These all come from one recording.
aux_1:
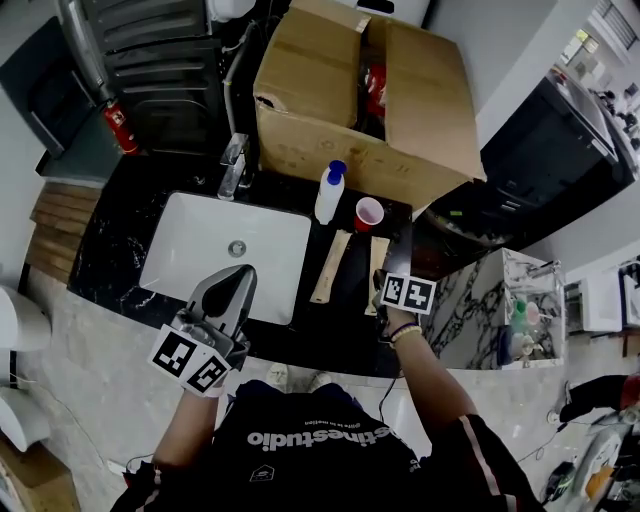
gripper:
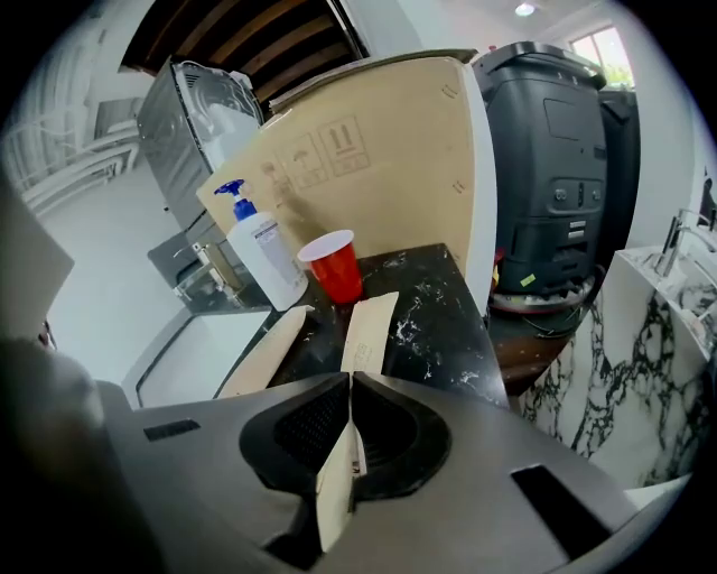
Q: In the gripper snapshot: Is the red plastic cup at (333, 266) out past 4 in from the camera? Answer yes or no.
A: Yes
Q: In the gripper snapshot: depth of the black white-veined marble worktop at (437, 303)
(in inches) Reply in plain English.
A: Estimated at 6.9 in.
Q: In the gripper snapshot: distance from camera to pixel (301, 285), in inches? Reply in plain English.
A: It's roughly 10.8 in from the lens.
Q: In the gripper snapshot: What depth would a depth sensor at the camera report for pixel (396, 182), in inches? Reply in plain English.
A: It's about 8.1 in away.
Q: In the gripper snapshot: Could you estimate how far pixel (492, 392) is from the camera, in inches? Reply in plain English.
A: Looks like 4.1 in.
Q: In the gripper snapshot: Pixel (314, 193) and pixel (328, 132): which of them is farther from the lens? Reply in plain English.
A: Pixel (314, 193) lies farther out.
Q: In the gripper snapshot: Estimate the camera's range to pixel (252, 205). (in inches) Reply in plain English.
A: Maybe 8.2 in.
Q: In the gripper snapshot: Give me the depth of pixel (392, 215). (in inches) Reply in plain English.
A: That's 9.5 in.
